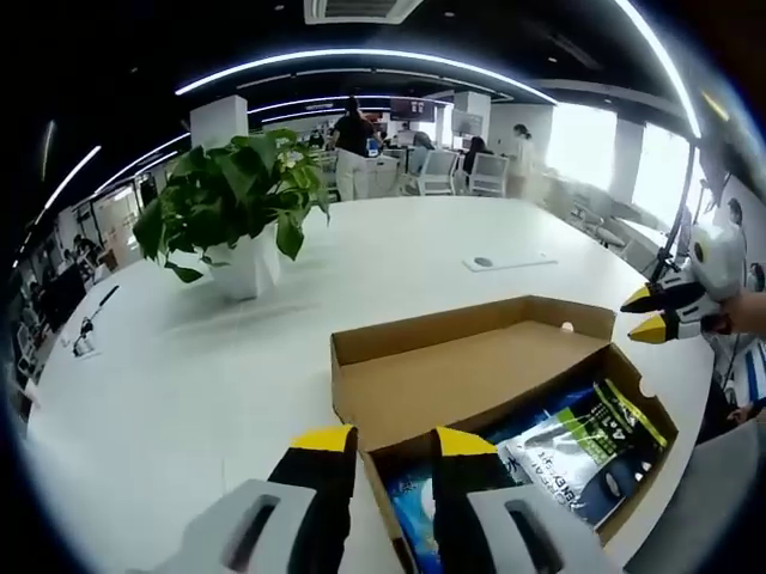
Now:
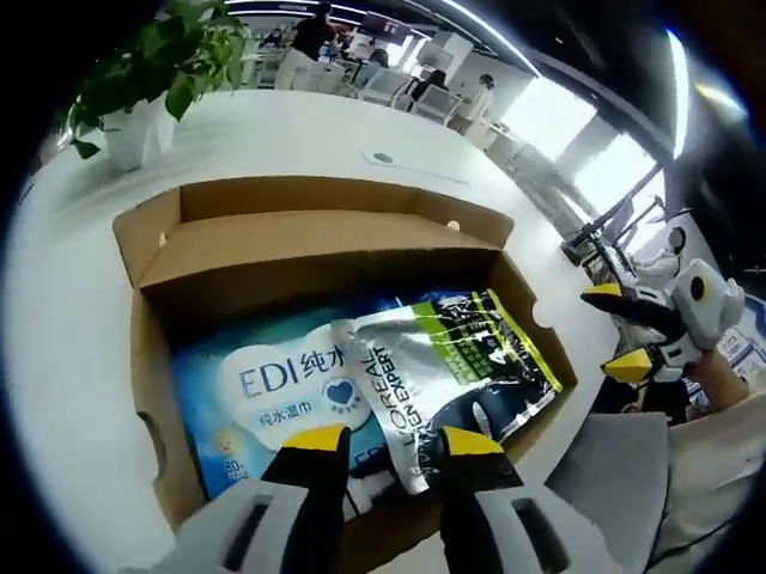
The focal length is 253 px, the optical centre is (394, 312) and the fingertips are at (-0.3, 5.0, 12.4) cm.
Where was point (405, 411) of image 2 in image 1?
[563, 492]
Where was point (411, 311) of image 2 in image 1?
[557, 419]
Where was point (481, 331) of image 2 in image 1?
[606, 418]
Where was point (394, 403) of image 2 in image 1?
[556, 489]
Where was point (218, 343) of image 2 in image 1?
[418, 472]
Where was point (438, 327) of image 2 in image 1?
[577, 425]
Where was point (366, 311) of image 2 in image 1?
[526, 426]
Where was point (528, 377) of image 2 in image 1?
[641, 441]
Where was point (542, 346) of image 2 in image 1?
[649, 412]
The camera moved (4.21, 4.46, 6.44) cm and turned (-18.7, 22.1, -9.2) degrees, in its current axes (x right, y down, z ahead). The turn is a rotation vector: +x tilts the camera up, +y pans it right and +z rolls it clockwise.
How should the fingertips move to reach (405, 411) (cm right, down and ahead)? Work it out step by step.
Same point in image 1: (563, 492)
Lens distortion: too large to triangulate
Estimated depth ≈ 13.5 cm
Right of the camera ≈ 0.6 cm
Down from the camera ≈ 5.6 cm
From the fingertips = (right, down, depth) − fingertips = (0.6, 5.6, 13.5) − (-0.3, 5.0, 12.4) = (0.9, 0.6, 1.1) cm
Between the fingers? maybe
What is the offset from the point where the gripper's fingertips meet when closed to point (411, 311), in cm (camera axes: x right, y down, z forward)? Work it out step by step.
Same point in image 1: (557, 419)
Lens distortion: too large to triangulate
Estimated depth ≈ 18.9 cm
Right of the camera = (x − centre x) × depth / focal length = (411 − 394) × 18.9 / 253 = 1.3 cm
Down from the camera = (y − centre y) × depth / focal length = (311 − 312) × 18.9 / 253 = -0.1 cm
From the fingertips = (right, down, depth) − fingertips = (1.3, -0.1, 18.9) − (-0.3, 5.0, 12.4) = (1.6, -5.1, 6.5) cm
Between the fingers? no
